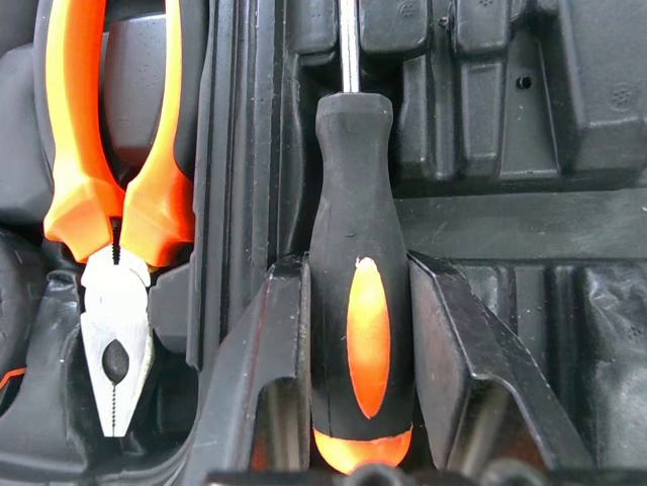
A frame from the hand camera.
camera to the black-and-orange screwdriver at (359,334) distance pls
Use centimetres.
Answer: 8 centimetres.
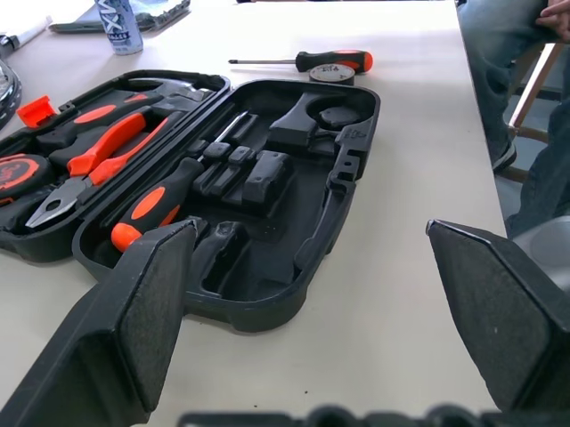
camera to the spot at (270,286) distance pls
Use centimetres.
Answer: 18 centimetres.
